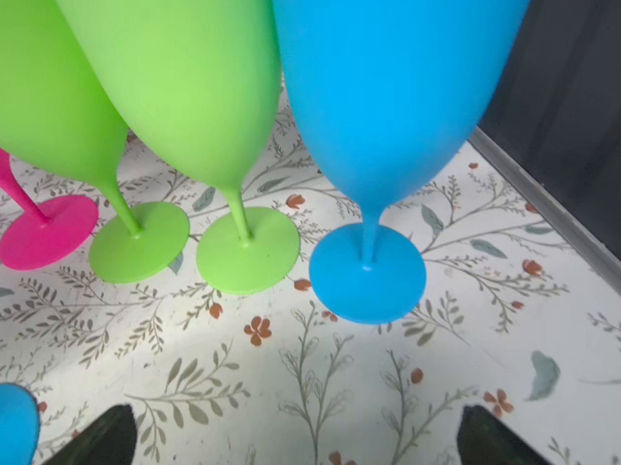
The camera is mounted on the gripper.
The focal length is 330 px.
If the end effector should aim straight at the stem at pixel <111, 189>, what in-plane move is needed, in m?
=> left by 0.115 / up by 0.016
How far to go forward till I'm level with the stem at pixel <111, 189>, in m?
=> 0.141
